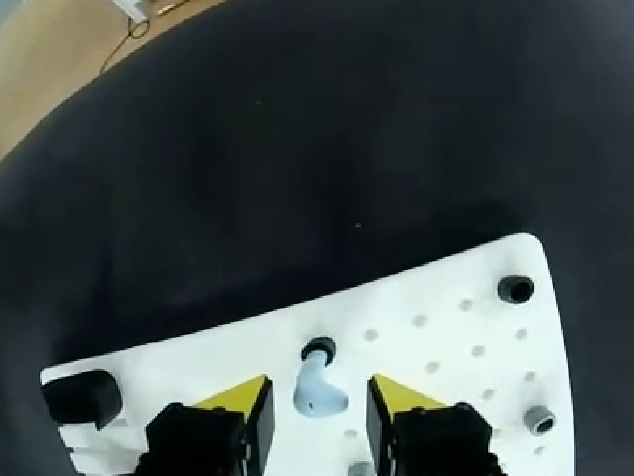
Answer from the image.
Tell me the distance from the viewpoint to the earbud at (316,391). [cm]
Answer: Approx. 10.0 cm.
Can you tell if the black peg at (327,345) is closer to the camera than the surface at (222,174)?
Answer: Yes.
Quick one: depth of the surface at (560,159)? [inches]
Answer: Approx. 5.0 in.
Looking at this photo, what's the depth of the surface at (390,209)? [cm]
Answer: Approx. 14.0 cm.
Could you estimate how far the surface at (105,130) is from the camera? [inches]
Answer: Approx. 7.0 in.
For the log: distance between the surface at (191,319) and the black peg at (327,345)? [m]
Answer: Approx. 0.071 m.
